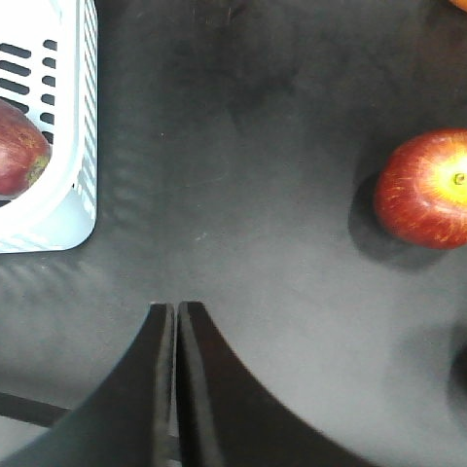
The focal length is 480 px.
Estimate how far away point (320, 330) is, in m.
0.344
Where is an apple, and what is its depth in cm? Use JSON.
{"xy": [430, 189], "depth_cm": 29.4}
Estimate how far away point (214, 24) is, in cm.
42.4
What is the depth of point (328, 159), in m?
0.381
